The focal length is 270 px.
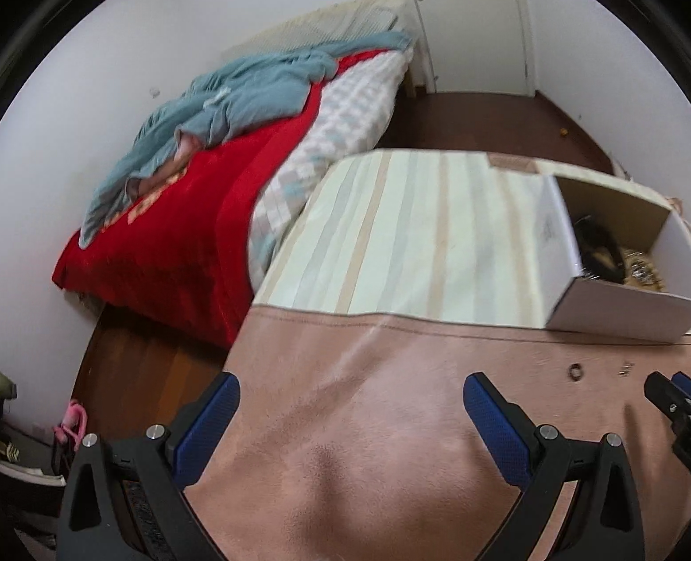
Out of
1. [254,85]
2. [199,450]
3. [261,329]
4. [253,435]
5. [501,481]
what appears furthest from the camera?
[254,85]

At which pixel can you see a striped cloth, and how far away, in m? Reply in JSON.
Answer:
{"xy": [414, 233], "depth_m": 0.272}

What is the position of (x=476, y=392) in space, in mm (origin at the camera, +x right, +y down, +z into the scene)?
(52, 44, 92)

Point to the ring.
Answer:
(575, 371)

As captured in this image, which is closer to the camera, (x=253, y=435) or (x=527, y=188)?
(x=253, y=435)

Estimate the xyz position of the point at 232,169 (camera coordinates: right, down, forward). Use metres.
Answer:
(-0.178, -0.177, 0.379)

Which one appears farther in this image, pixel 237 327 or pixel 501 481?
pixel 237 327

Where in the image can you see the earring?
(626, 368)

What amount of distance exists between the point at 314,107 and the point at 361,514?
0.69m

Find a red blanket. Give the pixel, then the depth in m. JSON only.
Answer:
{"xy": [179, 215], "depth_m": 0.359}

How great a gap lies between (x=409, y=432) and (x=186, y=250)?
37.0 centimetres

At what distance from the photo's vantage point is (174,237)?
0.36 meters

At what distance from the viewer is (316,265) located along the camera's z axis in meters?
0.28

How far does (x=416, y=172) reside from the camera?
1.099 feet

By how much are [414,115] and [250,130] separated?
1385 mm

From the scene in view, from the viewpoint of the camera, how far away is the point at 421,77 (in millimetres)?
1686

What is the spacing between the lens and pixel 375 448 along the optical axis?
165 mm

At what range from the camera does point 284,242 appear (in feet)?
1.06

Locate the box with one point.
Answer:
[613,299]

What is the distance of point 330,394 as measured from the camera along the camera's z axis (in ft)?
0.65

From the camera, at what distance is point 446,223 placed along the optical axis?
0.879 feet

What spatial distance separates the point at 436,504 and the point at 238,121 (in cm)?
73.2
